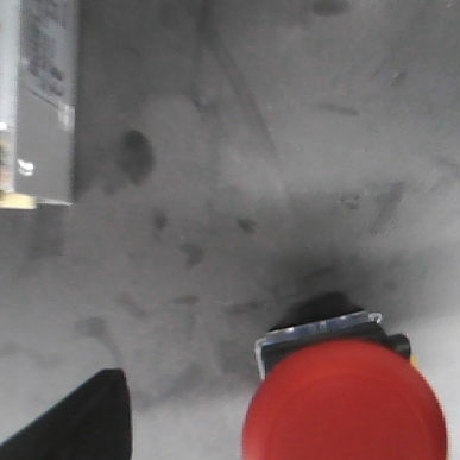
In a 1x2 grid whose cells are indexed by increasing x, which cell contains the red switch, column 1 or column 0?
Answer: column 1
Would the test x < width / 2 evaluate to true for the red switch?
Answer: no
